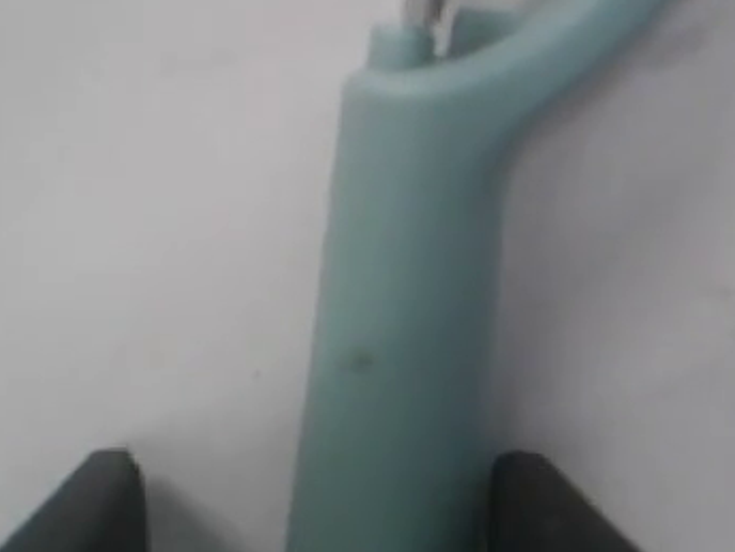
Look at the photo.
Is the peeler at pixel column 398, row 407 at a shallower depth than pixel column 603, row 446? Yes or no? yes
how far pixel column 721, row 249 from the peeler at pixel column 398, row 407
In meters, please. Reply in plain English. Measured point to point, pixel column 721, row 249 and the peeler at pixel column 398, row 407 are 0.043 m apart.
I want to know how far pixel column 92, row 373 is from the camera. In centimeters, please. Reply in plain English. The distance from the camera to pixel column 92, row 373 is 11.9 cm.
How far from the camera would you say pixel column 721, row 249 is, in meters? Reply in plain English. Pixel column 721, row 249 is at a depth of 0.120 m.
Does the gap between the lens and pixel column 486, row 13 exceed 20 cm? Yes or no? no
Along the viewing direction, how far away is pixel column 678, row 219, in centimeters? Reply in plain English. Measured from the camera, pixel column 678, row 219 is 11.9 cm away.
